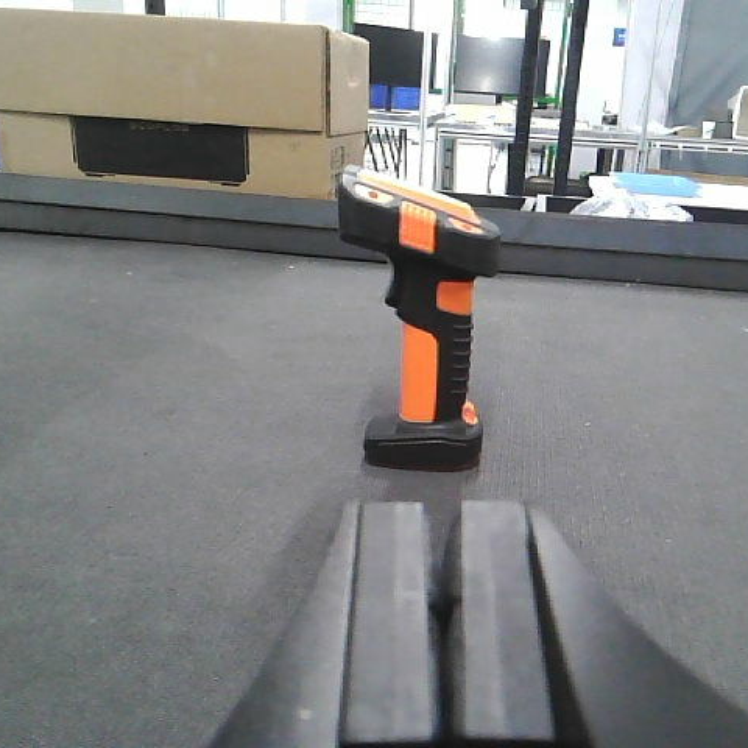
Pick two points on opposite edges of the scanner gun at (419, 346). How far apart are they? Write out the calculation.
True size ≈ 17.7 cm
Endpoints: (419, 189), (419, 469)
Size in pixels = 469 - 189 = 280 px
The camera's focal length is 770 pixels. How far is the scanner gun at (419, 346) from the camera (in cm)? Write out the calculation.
Depth = focal length * true size / size in pixels = 770 * 17.7 / 280 = 48.7 cm
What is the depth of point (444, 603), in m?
0.09
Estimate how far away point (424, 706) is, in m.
0.08
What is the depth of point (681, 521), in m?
0.46
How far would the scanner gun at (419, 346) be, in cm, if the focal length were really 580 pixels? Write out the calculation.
Depth = focal length * true size / size in pixels = 580 * 17.7 / 280 = 36.7 cm
